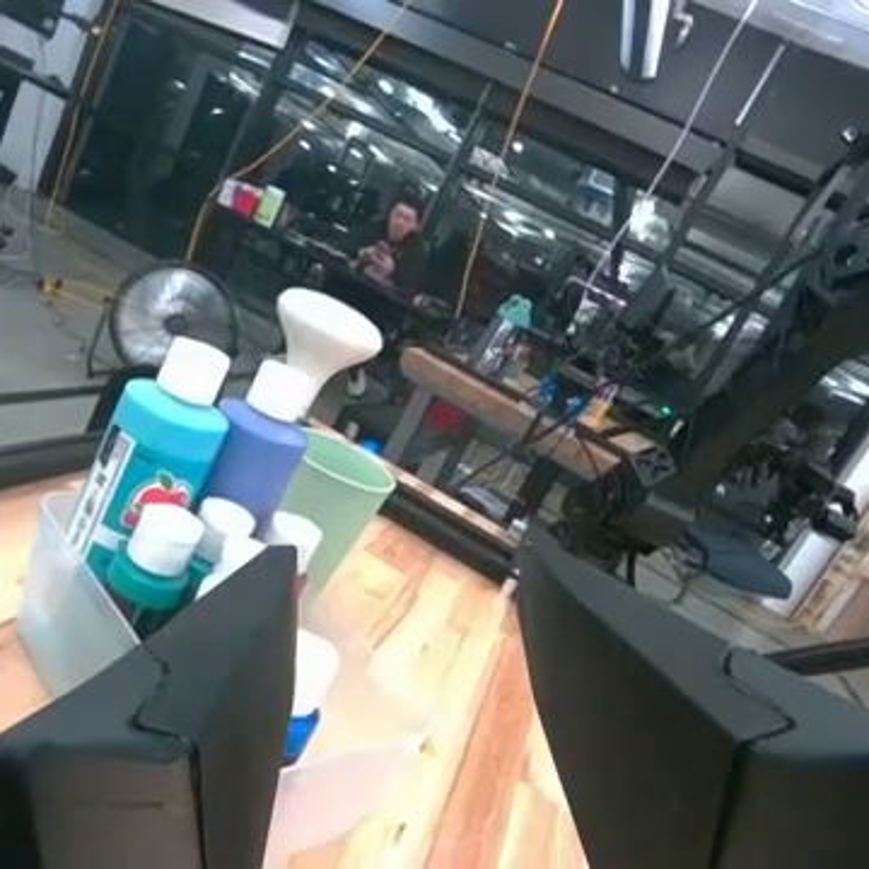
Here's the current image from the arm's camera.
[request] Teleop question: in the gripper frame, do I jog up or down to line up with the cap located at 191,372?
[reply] It's down.
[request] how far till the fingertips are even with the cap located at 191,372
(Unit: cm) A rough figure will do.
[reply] Estimated 24cm.
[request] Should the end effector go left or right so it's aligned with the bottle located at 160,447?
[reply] I'd say left.
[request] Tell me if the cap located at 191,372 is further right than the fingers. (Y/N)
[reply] N
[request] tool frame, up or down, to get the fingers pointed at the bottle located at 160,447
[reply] Shift down.
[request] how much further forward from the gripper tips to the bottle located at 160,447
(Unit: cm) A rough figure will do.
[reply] Looks like 22cm.
